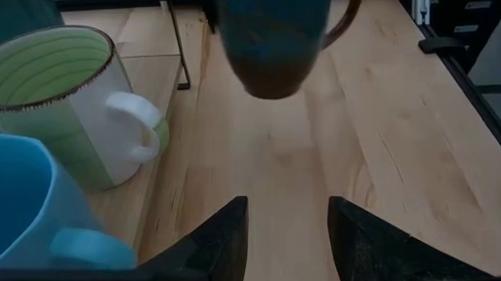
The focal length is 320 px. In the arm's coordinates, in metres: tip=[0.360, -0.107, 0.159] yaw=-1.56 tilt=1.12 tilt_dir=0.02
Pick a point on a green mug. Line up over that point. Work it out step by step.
Green mug: at (58, 97)
Spot straight below the gripper: below the image
Error right in the image ≈ -0.127 m
Error up in the image ≈ 0.083 m
Image right, in the arm's axes = (cos(yaw), sin(yaw)) = (cos(-1.56), sin(-1.56)) = (0.011, -1.000)
Image up, in the arm's axes = (-sin(yaw), cos(yaw)) = (1.000, 0.011)
Move = error right × image right + error up × image up = -0.127 × (0.011, -1.000) + 0.083 × (1.000, 0.011) = (0.082, 0.128) m
New position = tip + move = (0.360, -0.107) + (0.082, 0.128) = (0.442, 0.021) m
Length of the move = √(0.082² + 0.128²) = 0.152 m
Lined up before the move (within 0.02 m)? 0.152 ≥ 0.02, so no
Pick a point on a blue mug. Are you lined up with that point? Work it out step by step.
Blue mug: at (4, 210)
Spot straight below the gripper: below the image
Error right in the image ≈ -0.170 m
Error up in the image ≈ 0.046 m
Image right, in the arm's axes = (cos(yaw), sin(yaw)) = (cos(-1.56), sin(-1.56)) = (0.011, -1.000)
Image up, in the arm's axes = (-sin(yaw), cos(yaw)) = (1.000, 0.011)
Move = error right × image right + error up × image up = -0.170 × (0.011, -1.000) + 0.046 × (1.000, 0.011) = (0.044, 0.171) m
New position = tip + move = (0.360, -0.107) + (0.044, 0.171) = (0.404, 0.064) m
Length of the move = √(0.044² + 0.171²) = 0.177 m
Lined up (within 0.02 m)? 0.177 ≥ 0.02, so no
